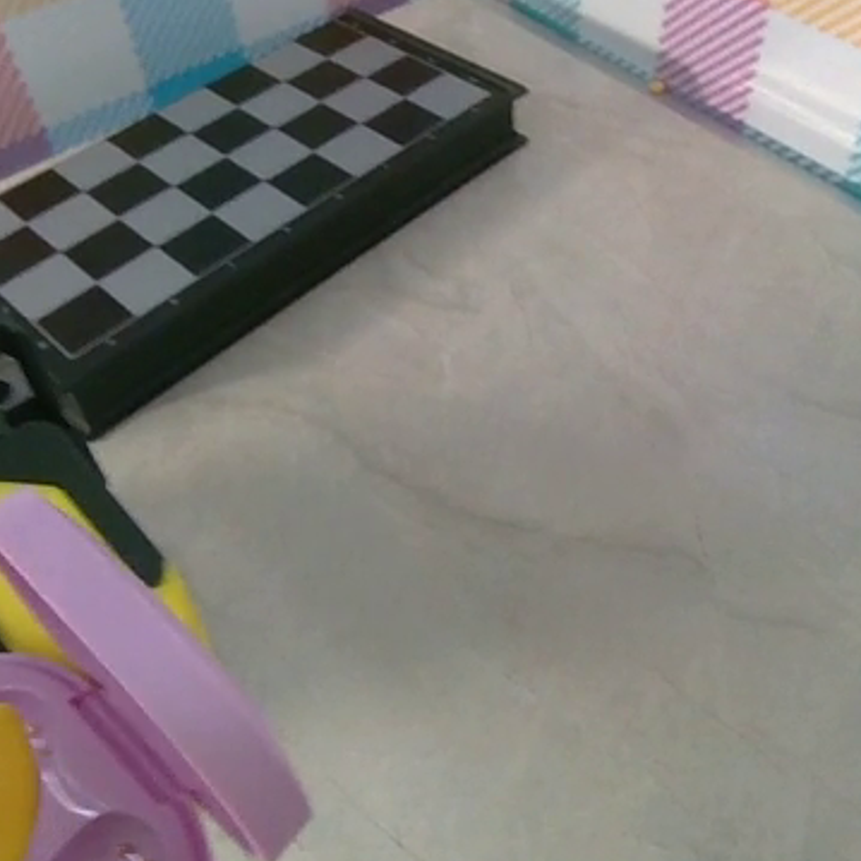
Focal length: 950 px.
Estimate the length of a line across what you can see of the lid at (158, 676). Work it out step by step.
Actual size ≈ 5.4 cm
Edges: (5, 500), (296, 835)
Apparent size = √((296 - 5)² + (835 - 500)²) = 444 px
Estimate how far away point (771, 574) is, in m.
0.44
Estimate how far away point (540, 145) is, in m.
0.66
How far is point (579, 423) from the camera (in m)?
0.50
